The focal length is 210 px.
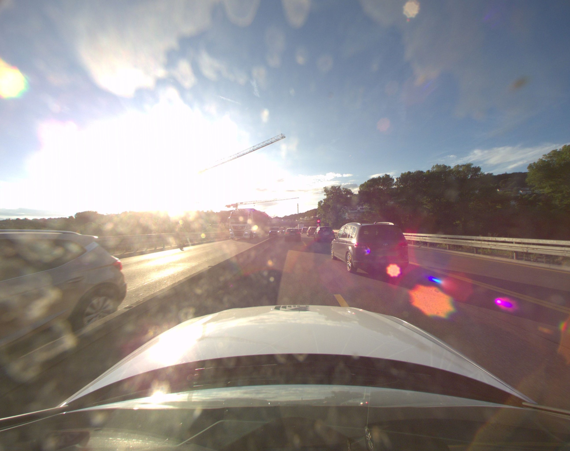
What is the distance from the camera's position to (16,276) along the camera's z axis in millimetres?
2026

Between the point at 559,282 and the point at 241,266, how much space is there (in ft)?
29.0

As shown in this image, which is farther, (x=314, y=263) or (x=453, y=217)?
(x=453, y=217)

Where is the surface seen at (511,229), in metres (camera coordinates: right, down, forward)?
(64.28, 1.38, 61.60)

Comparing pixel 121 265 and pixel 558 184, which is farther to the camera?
pixel 558 184

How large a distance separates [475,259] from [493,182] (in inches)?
3763

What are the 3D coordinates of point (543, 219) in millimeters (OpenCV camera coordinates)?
(70582, -1224, 59062)

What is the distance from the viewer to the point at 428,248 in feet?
46.3

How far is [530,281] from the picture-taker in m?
5.67

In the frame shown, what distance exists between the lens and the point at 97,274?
2.99m

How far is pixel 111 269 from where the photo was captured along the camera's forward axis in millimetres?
3286

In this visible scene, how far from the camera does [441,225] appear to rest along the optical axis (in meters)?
79.6

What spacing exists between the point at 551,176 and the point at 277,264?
10535cm

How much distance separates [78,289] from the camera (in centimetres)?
269

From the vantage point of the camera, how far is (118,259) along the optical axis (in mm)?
3365

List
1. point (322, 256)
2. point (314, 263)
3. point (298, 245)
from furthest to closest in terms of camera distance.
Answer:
point (298, 245), point (322, 256), point (314, 263)

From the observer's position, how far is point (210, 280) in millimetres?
4847

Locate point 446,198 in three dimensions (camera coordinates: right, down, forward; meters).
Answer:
(55.46, -8.92, 74.95)

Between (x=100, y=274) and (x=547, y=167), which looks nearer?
(x=100, y=274)

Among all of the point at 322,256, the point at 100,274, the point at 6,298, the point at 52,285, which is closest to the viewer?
the point at 6,298

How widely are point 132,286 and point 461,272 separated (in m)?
8.76

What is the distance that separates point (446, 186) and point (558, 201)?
33.9m

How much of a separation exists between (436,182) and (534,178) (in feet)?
102
